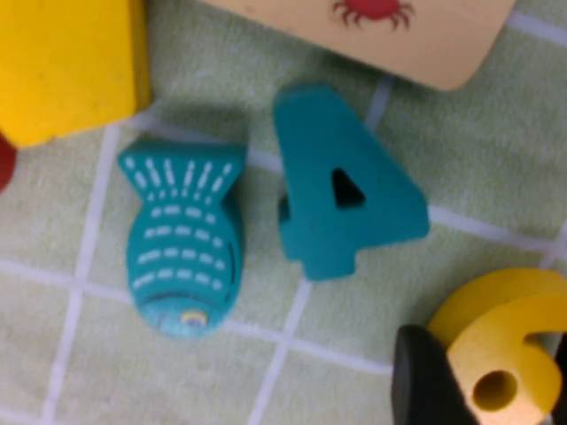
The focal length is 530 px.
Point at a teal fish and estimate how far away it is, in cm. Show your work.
Position in the image: (182, 239)
Edge pixels: (176, 334), (182, 142)
Size in the image = sqrt((182 - 176)^2 + (334 - 142)^2) = 192 px
Real size ≈ 4.4 cm
Distance from the camera = focal length * real size / size in the image = 530 * 4.4 / 192 = 12.1 cm
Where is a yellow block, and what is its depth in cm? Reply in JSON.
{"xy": [66, 63], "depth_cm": 10.2}
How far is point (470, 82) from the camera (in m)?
0.12
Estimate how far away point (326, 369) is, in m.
0.14
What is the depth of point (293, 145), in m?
0.11
